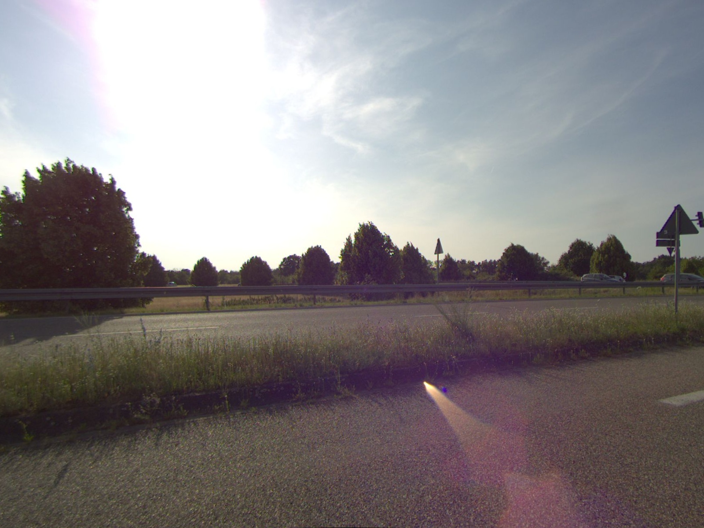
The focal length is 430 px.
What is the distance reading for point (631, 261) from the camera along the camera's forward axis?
225 ft

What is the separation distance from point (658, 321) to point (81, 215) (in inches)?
717

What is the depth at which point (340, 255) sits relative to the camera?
1149 inches

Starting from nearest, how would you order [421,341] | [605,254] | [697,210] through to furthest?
1. [421,341]
2. [697,210]
3. [605,254]

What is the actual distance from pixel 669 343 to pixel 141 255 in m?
18.4

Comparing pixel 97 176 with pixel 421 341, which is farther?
pixel 97 176

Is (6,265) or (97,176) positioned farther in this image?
(97,176)

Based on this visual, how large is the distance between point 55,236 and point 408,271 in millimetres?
29385

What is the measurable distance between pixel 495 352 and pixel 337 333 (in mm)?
2467

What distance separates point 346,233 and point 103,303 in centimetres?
1731

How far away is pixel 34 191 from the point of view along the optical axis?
15.4 meters

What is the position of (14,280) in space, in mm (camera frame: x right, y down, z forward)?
(-11461, 529, 14724)

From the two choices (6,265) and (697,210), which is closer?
(6,265)

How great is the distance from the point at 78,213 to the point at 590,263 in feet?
239

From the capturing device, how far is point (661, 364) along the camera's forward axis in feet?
21.8

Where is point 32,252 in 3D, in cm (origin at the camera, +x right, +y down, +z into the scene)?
(-1095, -37, 1485)

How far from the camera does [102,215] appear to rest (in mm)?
15975

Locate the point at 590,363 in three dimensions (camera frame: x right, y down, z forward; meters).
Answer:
(3.68, 1.47, 6.67)

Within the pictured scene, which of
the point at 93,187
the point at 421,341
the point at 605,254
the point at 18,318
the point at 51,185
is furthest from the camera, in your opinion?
the point at 605,254

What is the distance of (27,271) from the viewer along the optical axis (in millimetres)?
14636

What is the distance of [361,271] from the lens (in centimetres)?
2788

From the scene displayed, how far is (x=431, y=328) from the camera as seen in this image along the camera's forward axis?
6954 millimetres

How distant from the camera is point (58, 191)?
50.8ft
